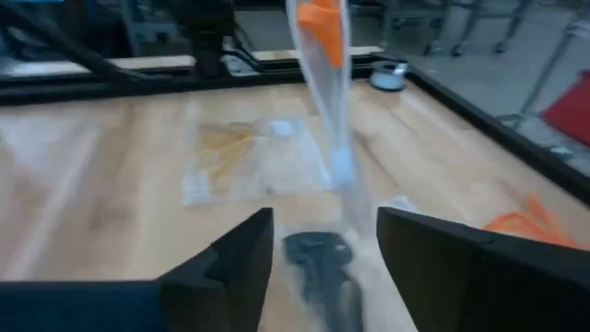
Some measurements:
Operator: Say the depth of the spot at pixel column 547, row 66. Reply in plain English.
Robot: It's 43 inches away.
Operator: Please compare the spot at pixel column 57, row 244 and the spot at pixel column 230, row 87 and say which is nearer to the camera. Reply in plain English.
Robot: The spot at pixel column 57, row 244 sits closer.
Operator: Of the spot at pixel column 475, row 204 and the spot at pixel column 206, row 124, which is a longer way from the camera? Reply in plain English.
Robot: I'd go with the spot at pixel column 206, row 124.
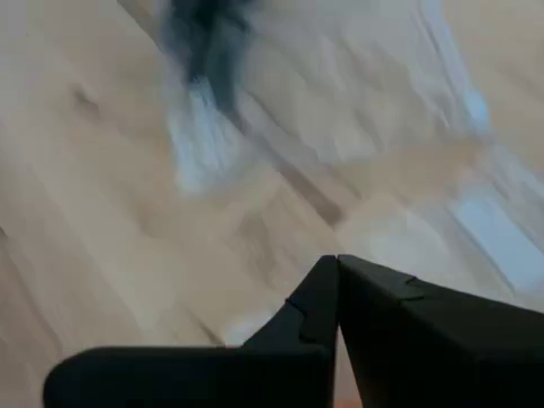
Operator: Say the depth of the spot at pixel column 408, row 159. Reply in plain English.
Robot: It's 7 inches away.
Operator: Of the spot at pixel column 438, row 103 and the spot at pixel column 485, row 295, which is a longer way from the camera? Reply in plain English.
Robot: I'd go with the spot at pixel column 438, row 103.
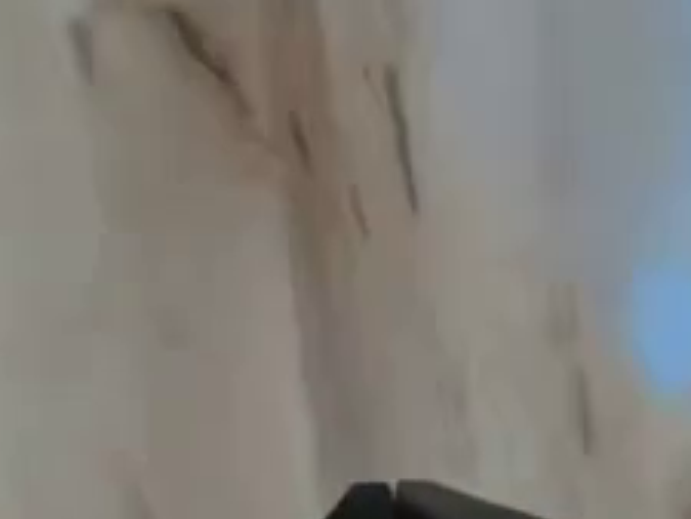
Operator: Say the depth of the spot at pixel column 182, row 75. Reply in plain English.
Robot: It's 9 inches away.
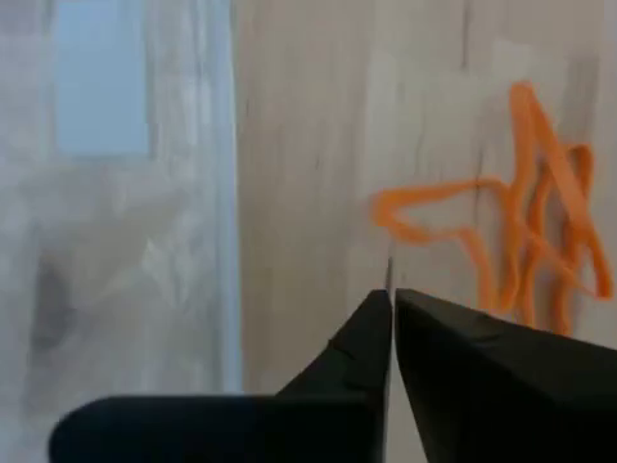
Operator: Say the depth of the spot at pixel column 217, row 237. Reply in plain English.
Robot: It's 5 inches away.
